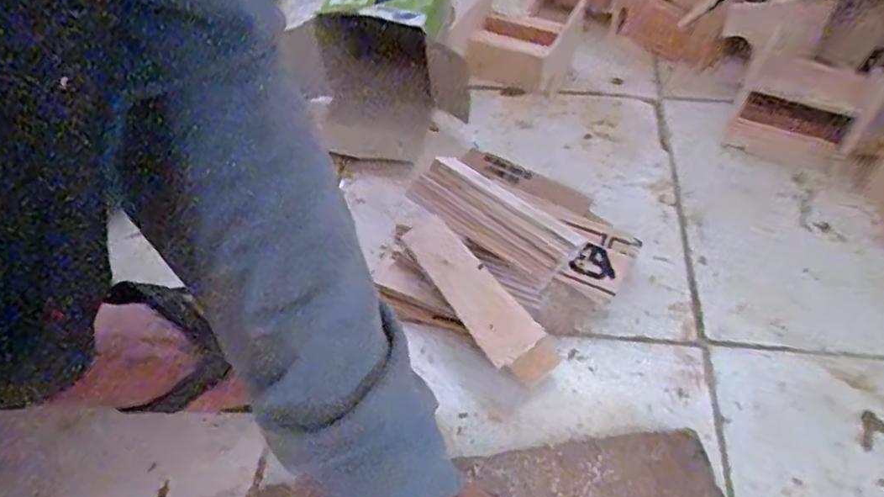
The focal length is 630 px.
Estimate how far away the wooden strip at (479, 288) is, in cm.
43.1
